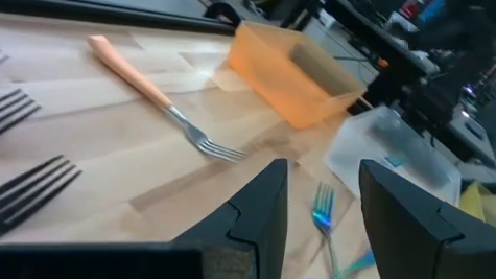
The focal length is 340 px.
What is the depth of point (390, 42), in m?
1.07
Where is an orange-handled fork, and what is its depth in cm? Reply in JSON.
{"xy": [156, 101], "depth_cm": 34.5}
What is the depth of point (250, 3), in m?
4.56
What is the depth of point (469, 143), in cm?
100.9
